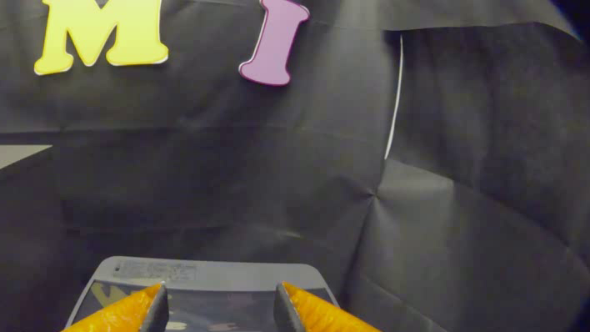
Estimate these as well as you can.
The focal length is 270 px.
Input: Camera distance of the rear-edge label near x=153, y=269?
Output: 319 millimetres
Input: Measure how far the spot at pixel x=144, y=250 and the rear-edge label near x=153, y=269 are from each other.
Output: 464 millimetres
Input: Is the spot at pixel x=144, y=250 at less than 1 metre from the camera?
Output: Yes
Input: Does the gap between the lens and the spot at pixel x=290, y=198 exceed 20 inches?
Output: Yes
